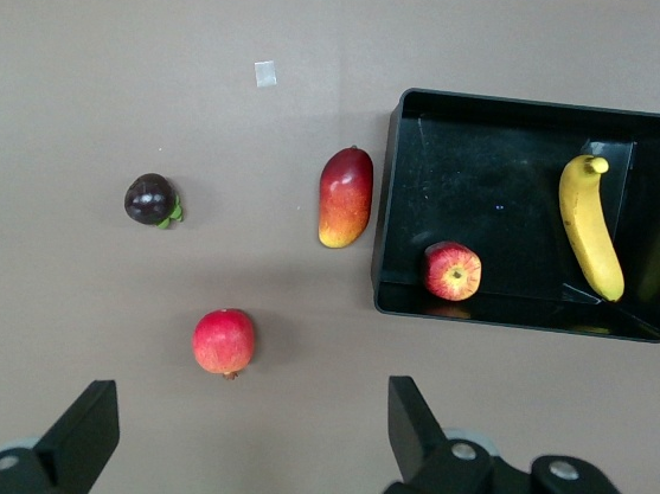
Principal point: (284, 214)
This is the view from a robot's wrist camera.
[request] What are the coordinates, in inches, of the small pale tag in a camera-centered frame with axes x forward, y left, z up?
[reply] (22.3, 0.9, 6.9)
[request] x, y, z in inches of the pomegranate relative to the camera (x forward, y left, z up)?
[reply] (21.7, 2.8, -5.9)
